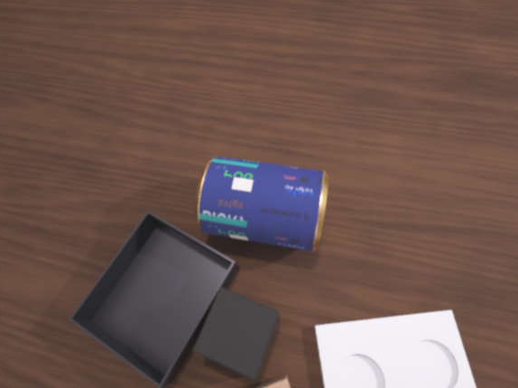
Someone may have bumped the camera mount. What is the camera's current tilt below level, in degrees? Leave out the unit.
68

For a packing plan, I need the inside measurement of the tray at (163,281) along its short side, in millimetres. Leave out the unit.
97

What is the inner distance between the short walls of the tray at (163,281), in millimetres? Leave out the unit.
110

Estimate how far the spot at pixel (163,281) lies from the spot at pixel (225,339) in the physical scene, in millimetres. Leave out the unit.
100

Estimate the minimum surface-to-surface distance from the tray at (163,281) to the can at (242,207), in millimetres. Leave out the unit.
8

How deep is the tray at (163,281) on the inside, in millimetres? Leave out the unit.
29

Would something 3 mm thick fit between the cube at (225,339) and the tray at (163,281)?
Yep

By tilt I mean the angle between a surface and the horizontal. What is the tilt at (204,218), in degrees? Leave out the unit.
56

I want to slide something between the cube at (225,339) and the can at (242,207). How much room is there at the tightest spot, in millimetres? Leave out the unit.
45

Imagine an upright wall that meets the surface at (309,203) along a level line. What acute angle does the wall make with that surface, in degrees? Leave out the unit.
79

